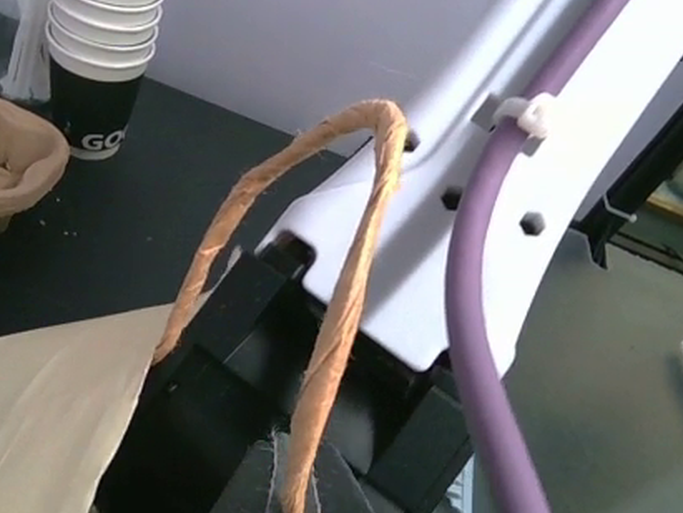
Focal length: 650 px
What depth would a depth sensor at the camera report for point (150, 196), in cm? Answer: Approximately 57.8 cm
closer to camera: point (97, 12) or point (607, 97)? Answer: Point (607, 97)
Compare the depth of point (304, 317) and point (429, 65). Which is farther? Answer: Point (429, 65)
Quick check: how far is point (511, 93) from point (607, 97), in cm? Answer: Approximately 2.2 cm
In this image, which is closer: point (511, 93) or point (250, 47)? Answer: Point (511, 93)
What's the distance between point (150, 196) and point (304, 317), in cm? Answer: Approximately 46.1 cm
